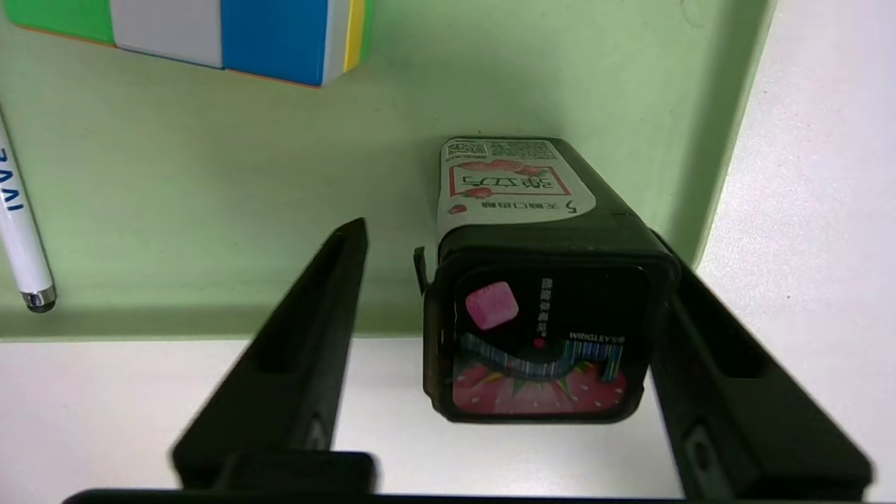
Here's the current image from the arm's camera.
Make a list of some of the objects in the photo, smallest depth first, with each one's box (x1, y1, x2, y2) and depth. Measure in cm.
1. white pen: [0, 115, 56, 313], 15.5 cm
2. green tray: [0, 0, 774, 340], 15.6 cm

